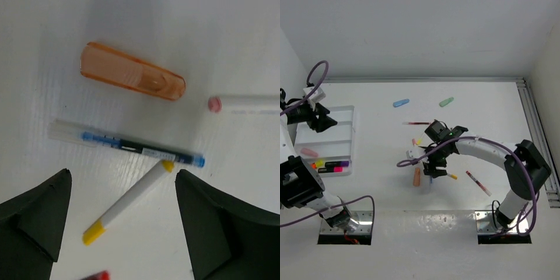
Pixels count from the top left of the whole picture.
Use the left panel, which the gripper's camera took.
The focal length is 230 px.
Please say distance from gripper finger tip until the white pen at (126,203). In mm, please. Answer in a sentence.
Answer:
The Euclidean distance from the gripper fingertips to the white pen at (126,203) is 79 mm.
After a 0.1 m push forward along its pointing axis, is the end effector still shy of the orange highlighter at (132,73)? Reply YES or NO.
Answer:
NO
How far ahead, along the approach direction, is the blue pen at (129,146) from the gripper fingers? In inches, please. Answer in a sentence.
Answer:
Ignoring sideways offset, the blue pen at (129,146) is ahead of the fingertips along the approach axis by 1.9 in.
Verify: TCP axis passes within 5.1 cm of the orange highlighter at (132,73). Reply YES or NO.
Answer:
YES
